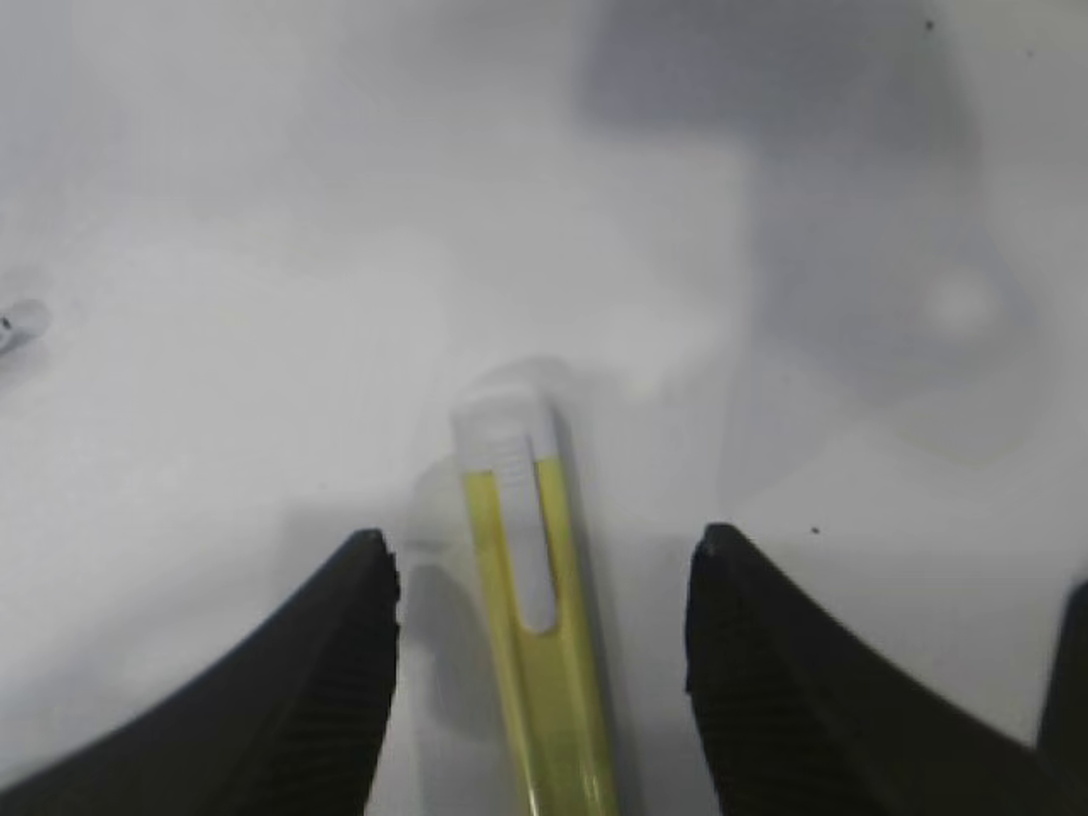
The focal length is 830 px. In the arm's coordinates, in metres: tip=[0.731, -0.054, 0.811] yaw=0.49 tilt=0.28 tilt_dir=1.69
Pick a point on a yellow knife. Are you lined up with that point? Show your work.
Yellow knife: at (541, 631)
Where the gripper would land: (533, 534)
Offset right in the picture ≈ 0.000 m
Offset up in the picture ≈ -0.015 m
Picture right, in the arm's axes = (cos(yaw), sin(yaw)) = (cos(0.49), sin(0.49)) = (0.882, 0.471)
Picture up, in the arm's axes = (-sin(yaw), cos(yaw)) = (-0.471, 0.882)
Move = offset right × picture right + offset up × picture up = 0.000 × (0.882, 0.471) + (-0.015) × (-0.471, 0.882) = (0.007, -0.013) m
Target = tip + move = (0.731, -0.054) + (0.007, -0.013) = (0.738, -0.067) m
Length of the move = √(0.007² + (-0.013)²) = 0.015 m
Lined up (within 0.02 m)? 0.015 < 0.02, so yes
